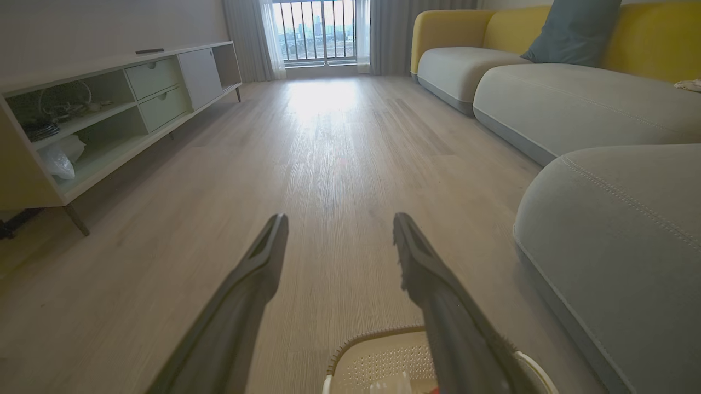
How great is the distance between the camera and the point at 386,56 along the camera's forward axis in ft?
10.275

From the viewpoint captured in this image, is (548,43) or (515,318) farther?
(548,43)

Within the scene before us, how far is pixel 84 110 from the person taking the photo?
0.972 meters

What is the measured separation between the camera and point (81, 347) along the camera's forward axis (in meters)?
0.569

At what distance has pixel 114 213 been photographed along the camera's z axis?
3.301 feet

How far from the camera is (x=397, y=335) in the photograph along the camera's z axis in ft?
1.400

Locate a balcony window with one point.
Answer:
(321, 30)

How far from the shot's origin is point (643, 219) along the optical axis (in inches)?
14.29

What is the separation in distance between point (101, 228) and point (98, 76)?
0.604 m

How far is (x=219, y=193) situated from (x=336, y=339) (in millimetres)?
786

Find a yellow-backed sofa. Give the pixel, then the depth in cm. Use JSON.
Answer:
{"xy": [548, 71], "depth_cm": 117.3}

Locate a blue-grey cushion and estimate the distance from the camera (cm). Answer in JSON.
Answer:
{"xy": [569, 30], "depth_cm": 134.9}

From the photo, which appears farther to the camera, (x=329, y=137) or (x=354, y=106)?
(x=354, y=106)

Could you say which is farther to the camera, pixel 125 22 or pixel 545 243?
pixel 125 22

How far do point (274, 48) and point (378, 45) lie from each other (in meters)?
1.180

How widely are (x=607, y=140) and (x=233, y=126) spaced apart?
188.7 cm

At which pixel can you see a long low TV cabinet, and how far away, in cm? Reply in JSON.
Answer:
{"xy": [109, 109], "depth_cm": 99.2}

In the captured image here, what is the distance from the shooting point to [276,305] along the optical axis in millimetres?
644

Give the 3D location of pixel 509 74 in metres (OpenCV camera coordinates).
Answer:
(0.787, -0.561, 1.291)

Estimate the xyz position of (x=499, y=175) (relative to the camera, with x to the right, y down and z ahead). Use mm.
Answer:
(636, -58, 1118)

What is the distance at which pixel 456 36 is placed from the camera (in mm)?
2358
